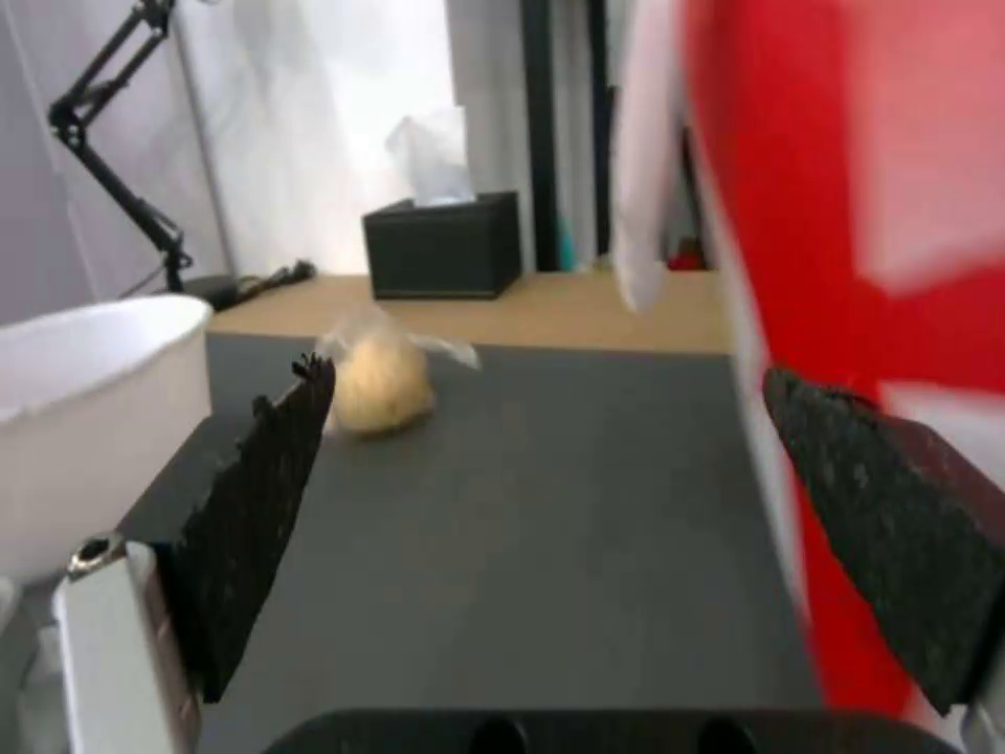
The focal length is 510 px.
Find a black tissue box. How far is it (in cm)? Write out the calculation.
Pixel: (455, 249)
Opposite edges: (369, 255), (519, 243)
Span in pixels = √((519 - 369)² + (255 - 243)²) = 150 px
Physical span ≈ 22.3 cm
Distance from the camera = focal length · physical span / span in pixels = 510 · 22.3 / 150 = 75.8 cm
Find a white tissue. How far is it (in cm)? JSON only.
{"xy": [427, 145], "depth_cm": 72.4}
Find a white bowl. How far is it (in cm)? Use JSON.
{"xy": [103, 383], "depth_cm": 31.0}
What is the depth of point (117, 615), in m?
0.062
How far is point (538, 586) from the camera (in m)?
0.285
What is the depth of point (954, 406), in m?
0.117
